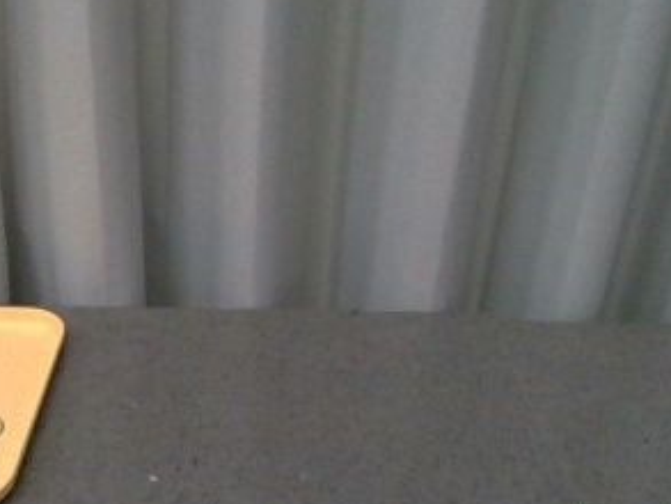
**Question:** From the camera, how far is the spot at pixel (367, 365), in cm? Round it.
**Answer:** 67

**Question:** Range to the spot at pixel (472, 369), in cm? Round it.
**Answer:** 68

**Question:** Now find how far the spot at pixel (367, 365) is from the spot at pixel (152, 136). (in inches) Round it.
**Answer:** 9

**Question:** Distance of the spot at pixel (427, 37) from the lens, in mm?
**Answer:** 669

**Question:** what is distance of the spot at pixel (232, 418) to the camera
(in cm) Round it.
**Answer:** 59

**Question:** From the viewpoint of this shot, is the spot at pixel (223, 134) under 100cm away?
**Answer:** yes

